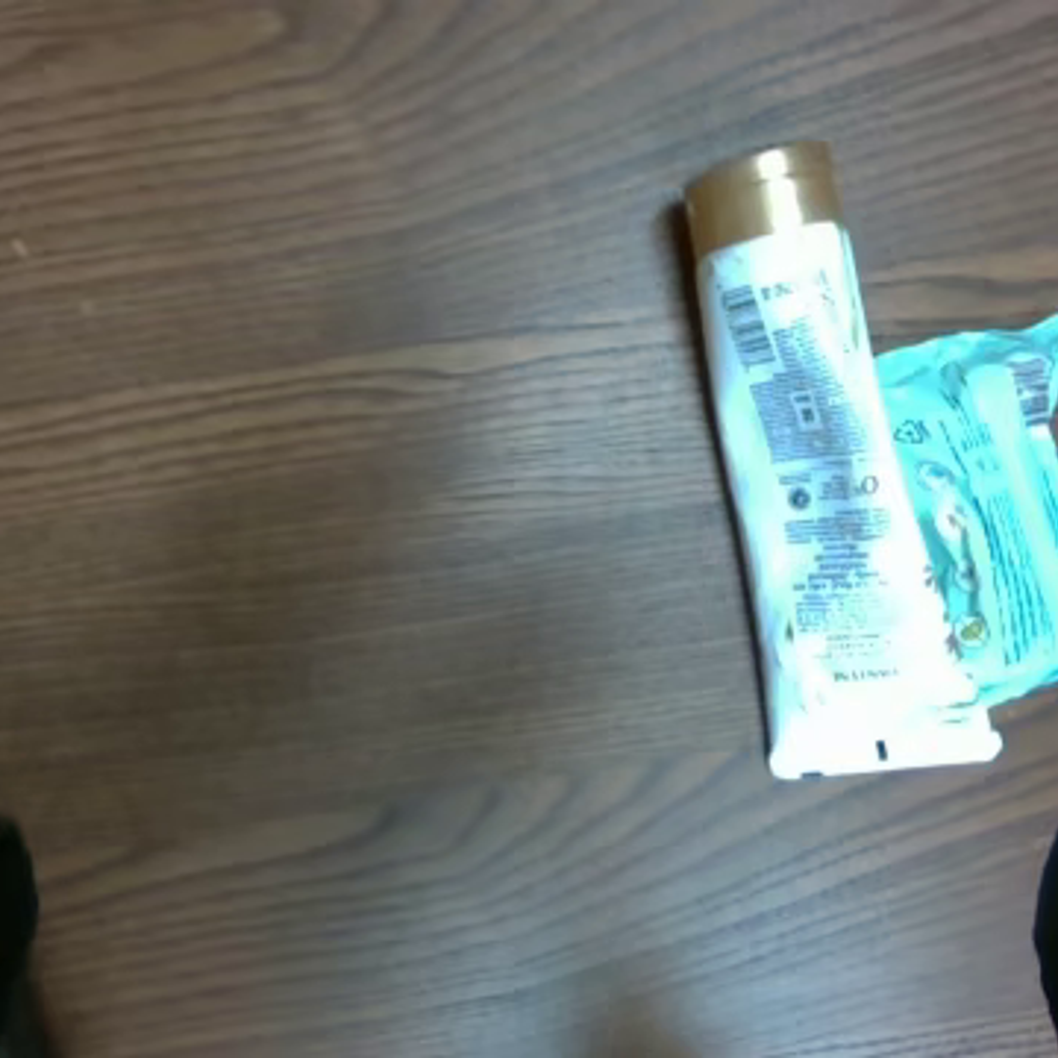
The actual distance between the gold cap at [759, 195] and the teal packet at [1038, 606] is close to 16.5 cm.
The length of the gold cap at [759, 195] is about 4.5 cm.
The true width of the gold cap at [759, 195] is 2.4 cm.
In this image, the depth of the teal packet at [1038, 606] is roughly 31.9 cm.
